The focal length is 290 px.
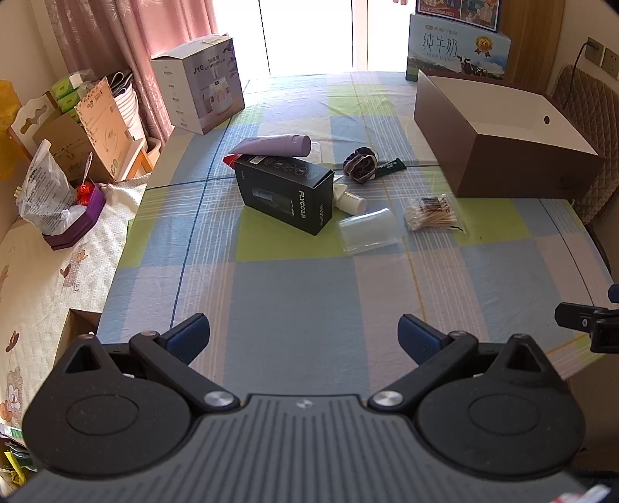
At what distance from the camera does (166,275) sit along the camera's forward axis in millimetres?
359

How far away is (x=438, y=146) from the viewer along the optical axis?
17.48 inches

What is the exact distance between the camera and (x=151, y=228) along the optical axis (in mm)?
413

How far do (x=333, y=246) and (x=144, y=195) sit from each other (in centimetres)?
35.2

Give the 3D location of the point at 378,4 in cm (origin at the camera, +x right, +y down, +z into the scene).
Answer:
(44.4, -144.6, 123.0)

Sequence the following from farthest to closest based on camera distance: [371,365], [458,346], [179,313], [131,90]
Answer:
[131,90] → [179,313] → [371,365] → [458,346]

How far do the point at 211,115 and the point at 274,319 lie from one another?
1.506ft

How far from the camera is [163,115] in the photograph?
1422 mm

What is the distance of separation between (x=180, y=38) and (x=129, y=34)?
28.6 cm

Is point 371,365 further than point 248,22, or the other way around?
point 248,22

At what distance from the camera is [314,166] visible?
0.345 m

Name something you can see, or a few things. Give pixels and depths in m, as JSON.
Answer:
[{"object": "dark green flat packet", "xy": [391, 166], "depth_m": 0.446}, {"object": "small white bottle", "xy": [350, 201], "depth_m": 0.380}, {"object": "dark brown fabric scrunchie", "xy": [360, 164], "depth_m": 0.412}, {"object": "lilac plastic tube", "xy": [276, 146], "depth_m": 0.346}]

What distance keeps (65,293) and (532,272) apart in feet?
3.747

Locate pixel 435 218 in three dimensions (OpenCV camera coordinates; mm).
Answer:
(177, -37, 360)

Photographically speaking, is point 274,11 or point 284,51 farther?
point 284,51

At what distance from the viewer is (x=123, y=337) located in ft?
1.000

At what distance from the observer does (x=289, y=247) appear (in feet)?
1.224

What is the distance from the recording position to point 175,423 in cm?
4.9
